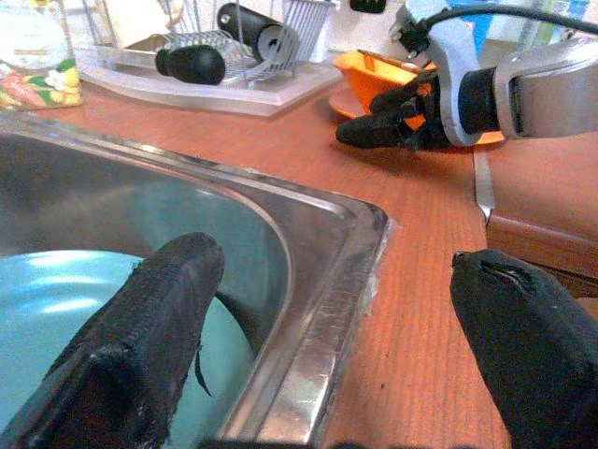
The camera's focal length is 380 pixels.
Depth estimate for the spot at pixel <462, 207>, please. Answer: around 29.2 centimetres
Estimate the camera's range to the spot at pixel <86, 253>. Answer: around 31.6 centimetres
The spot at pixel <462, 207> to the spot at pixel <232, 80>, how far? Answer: around 31.2 centimetres
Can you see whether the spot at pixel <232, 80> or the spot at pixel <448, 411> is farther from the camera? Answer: the spot at pixel <232, 80>
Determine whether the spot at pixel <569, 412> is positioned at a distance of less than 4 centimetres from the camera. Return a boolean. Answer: false
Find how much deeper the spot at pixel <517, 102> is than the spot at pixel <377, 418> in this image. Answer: around 11.4 centimetres
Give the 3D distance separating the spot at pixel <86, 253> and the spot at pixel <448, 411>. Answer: around 29.6 centimetres
